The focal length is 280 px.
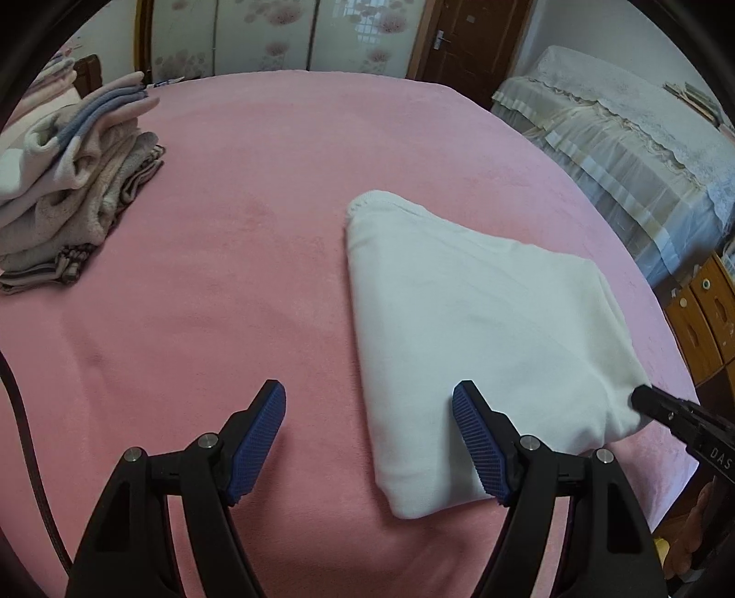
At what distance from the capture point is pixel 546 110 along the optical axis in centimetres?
97.6

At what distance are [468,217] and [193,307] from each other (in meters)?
0.36

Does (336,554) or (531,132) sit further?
(531,132)

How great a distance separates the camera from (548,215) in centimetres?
43.5

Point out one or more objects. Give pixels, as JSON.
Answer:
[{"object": "pink bed cover", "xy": [230, 230]}, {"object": "lace cover", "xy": [643, 138]}, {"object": "dark cable", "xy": [23, 414]}, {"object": "folded white garment", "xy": [483, 322]}]

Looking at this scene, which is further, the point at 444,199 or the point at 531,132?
the point at 531,132

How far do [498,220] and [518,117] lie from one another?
152.2 centimetres

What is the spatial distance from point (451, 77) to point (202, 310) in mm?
2844

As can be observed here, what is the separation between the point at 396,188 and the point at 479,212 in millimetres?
132

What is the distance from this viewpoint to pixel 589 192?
0.86 meters

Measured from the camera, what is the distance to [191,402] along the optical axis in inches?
6.95

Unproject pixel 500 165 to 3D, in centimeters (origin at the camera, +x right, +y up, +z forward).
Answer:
(31.4, 33.2, 54.2)

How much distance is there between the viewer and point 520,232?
375mm

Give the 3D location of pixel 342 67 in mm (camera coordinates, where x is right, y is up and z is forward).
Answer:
(-151, 1676, 1437)

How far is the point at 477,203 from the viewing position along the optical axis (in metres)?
0.41

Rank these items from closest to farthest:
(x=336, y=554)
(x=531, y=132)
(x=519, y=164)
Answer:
(x=336, y=554) → (x=519, y=164) → (x=531, y=132)

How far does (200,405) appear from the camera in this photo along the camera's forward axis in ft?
0.58

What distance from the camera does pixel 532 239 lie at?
37.1 centimetres
